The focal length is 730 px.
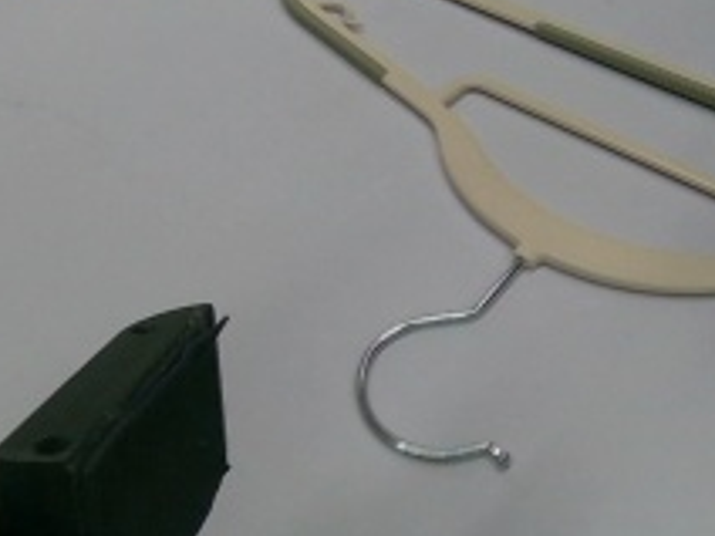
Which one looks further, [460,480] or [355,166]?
[355,166]

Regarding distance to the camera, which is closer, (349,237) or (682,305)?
(682,305)

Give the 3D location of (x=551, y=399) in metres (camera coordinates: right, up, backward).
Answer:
(0.054, -0.037, -0.198)

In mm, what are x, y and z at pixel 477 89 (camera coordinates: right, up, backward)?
(49, 73, -300)

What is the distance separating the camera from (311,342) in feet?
0.715

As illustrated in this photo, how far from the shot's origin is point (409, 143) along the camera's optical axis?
0.278m

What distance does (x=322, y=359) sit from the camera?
213 mm

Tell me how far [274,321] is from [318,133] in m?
0.092

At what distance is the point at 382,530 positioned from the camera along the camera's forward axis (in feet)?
0.580

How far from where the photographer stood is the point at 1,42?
1.125 feet

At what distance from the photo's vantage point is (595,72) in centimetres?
30.4

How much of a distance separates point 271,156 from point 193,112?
44 mm

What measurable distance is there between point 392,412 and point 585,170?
12.3 centimetres

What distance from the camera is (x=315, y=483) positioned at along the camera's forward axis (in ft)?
0.614

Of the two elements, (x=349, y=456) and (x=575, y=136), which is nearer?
(x=349, y=456)

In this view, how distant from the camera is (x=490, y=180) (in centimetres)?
26.1

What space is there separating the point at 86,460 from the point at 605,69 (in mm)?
289
